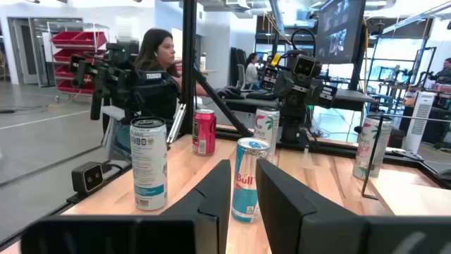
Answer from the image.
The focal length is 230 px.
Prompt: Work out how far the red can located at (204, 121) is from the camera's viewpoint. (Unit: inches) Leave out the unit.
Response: 23.5

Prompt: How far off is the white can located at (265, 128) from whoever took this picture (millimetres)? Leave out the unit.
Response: 537

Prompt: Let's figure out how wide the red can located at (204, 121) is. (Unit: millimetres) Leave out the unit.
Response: 61

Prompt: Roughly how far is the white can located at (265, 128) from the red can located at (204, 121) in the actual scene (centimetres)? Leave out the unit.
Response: 16.0

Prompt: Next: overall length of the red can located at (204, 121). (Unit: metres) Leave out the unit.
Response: 0.123

